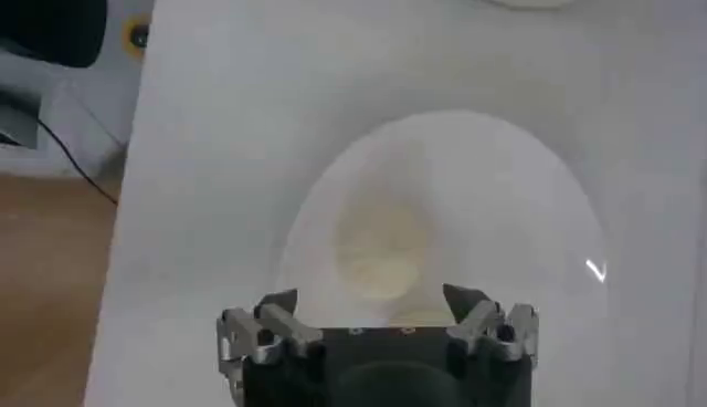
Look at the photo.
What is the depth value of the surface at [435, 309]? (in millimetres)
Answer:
About 315 millimeters.
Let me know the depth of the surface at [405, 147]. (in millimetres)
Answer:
About 301 millimeters.
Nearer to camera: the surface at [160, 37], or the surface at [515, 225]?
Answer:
The surface at [160, 37].
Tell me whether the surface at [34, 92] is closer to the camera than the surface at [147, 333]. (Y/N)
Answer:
N.
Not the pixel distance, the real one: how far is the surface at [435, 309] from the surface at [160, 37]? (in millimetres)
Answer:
About 314 millimeters.
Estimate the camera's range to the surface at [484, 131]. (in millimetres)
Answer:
About 314 millimeters.
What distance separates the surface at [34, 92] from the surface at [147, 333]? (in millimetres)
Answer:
About 691 millimeters.
